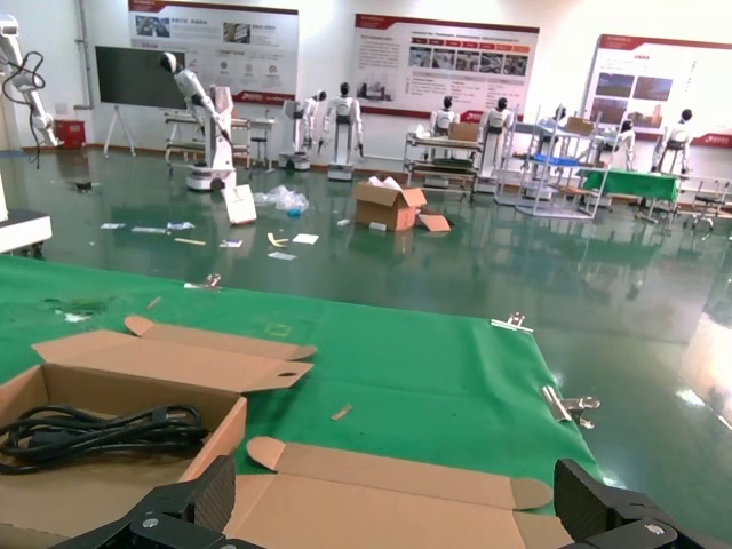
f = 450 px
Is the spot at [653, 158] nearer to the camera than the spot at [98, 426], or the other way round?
The spot at [98, 426]
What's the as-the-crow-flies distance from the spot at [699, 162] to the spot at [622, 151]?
1.04 m
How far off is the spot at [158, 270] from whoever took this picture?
3.13 m
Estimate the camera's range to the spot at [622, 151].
6.14 m
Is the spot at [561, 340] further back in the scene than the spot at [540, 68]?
No
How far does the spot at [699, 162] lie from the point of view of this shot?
6.08 m
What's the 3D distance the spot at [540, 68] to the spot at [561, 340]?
4.89 m
